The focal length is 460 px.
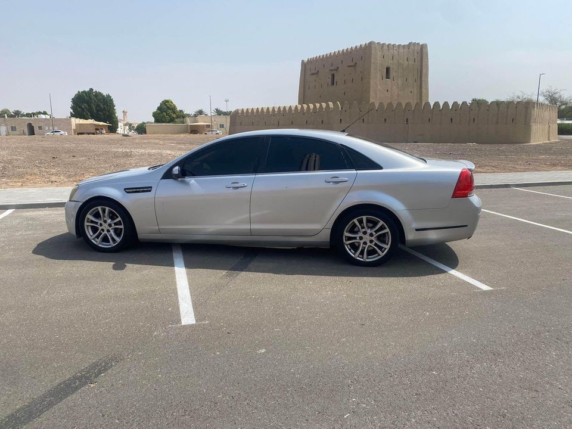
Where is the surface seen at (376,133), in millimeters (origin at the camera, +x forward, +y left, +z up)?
(39281, -7733, 6871)

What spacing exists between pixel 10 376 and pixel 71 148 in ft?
89.0

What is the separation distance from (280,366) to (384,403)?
2.48 feet

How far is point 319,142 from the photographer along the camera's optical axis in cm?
551

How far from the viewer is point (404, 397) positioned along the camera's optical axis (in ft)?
9.20

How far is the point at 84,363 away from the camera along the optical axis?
319cm

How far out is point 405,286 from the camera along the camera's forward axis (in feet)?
15.5

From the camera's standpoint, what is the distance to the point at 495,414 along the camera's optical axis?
264 centimetres

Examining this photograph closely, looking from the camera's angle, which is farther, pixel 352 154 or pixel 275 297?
pixel 352 154

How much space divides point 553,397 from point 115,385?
271 centimetres

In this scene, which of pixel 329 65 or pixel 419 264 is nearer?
pixel 419 264

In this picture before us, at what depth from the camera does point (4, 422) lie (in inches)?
101

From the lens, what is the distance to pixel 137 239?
19.4 ft

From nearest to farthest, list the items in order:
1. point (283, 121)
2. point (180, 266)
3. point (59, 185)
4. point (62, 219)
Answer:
1. point (180, 266)
2. point (62, 219)
3. point (59, 185)
4. point (283, 121)

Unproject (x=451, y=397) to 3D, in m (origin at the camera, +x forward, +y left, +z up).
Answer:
(2.81, -1.01, -1.11)

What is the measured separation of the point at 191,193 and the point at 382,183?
2.25 m

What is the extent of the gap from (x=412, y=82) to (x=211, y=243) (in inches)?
1774

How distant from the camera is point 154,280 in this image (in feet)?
16.0

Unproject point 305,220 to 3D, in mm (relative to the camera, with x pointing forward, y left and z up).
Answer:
(5336, -224, -72)

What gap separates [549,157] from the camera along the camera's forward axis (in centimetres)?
2375

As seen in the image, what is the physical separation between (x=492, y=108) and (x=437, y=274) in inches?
1343

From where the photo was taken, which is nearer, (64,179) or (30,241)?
(30,241)

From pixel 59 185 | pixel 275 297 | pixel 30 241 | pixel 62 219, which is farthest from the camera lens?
pixel 59 185
